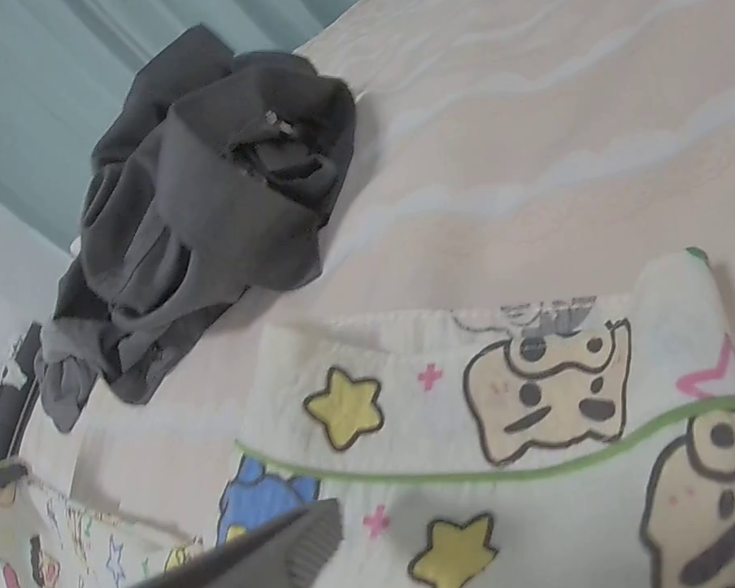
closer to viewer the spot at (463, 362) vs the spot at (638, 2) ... The spot at (463, 362).
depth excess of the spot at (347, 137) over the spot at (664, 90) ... 14.9 cm.
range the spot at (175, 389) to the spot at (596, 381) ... 26.8 cm.
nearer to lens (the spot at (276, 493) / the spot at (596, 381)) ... The spot at (596, 381).
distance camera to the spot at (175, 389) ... 28.0 cm.
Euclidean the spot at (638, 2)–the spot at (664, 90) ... 8.8 cm.
